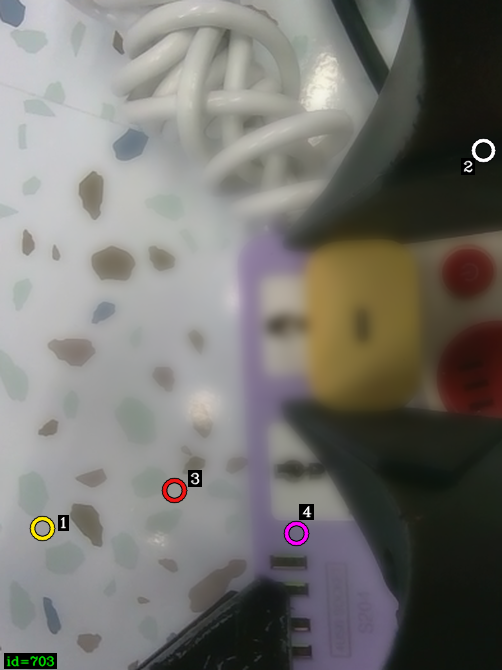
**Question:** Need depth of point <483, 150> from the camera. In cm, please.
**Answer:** Approximately 6.2 centimetres.

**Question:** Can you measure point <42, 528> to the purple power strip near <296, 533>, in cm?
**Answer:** Approximately 11.7 centimetres.

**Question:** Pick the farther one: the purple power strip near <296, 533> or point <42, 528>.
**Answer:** Point <42, 528>.

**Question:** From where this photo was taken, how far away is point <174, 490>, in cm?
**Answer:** Approximately 20.9 centimetres.

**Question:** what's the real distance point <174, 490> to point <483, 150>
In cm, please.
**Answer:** Approximately 18.2 centimetres.

